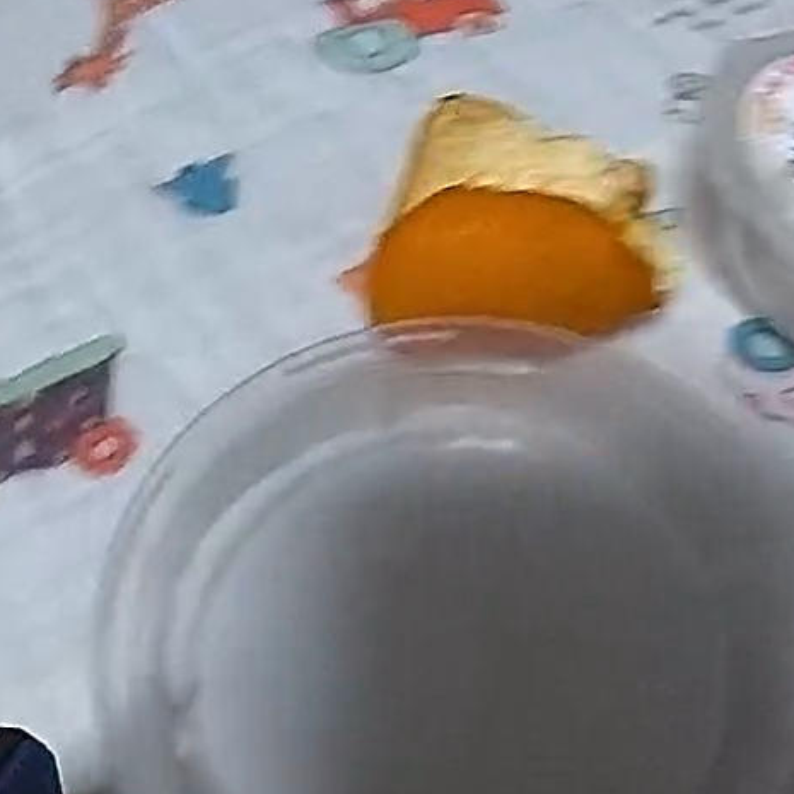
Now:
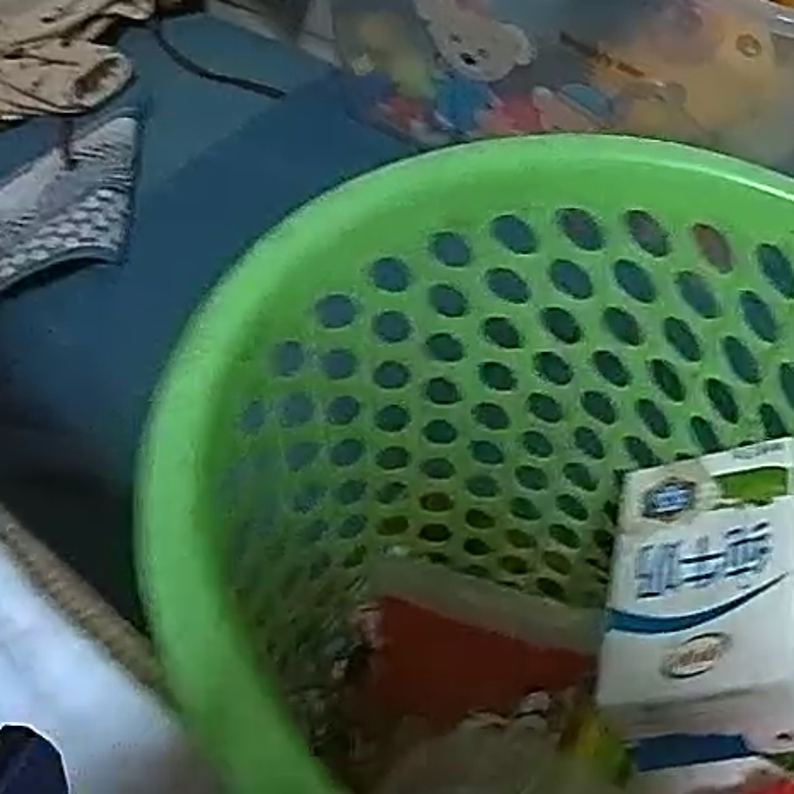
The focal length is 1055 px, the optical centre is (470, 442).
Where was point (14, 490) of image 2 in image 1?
hidden
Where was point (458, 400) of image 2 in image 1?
out of view
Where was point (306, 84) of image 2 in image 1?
out of view
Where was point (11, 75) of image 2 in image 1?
out of view
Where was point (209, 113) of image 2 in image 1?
out of view
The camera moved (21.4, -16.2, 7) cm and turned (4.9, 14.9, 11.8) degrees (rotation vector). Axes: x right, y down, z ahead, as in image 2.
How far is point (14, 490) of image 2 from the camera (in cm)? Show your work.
Match in image 1: hidden, so can't triangulate
Depth ≈ 59.4 cm
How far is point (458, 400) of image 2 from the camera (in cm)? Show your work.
Match in image 1: out of view, so can't triangulate
Depth ≈ 37.5 cm
